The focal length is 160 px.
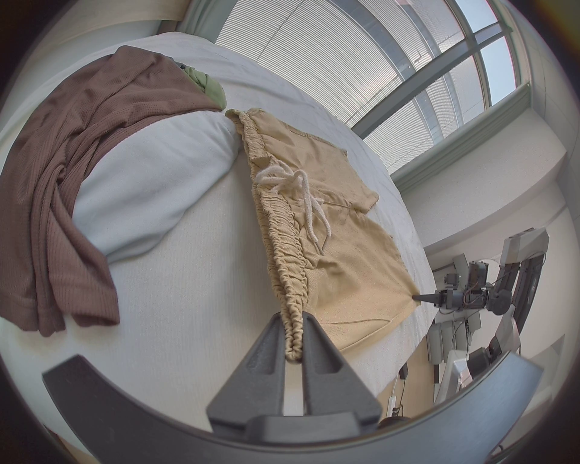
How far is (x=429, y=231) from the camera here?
1.402 m

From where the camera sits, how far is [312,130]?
18.06 inches

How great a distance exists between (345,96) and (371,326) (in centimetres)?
148.6

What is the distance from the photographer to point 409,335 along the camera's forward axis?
31.2cm

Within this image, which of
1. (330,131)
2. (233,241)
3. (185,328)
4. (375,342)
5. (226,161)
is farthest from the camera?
(330,131)

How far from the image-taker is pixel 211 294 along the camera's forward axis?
12.8cm

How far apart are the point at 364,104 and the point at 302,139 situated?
49.32 inches

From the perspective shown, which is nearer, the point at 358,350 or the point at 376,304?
the point at 358,350

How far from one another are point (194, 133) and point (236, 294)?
0.612 ft

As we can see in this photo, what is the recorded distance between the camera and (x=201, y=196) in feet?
0.532

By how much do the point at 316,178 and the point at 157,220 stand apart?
258 millimetres

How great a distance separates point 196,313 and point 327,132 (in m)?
0.700

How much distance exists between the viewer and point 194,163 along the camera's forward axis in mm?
145

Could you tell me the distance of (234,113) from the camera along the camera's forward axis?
0.205 metres

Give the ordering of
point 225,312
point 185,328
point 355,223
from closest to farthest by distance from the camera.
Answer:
point 185,328 < point 225,312 < point 355,223

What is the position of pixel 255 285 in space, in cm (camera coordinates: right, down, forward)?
(-3.5, 5.4, 15.6)

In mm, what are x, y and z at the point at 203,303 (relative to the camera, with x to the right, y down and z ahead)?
(-75, 62, 120)

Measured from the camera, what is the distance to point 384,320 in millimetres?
229

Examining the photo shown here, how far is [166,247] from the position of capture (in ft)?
0.394

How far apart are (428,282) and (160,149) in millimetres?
1011

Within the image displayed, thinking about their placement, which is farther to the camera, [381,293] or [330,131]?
[330,131]

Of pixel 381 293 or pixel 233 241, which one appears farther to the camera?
pixel 381 293

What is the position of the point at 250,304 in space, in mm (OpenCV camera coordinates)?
(-38, 71, 144)
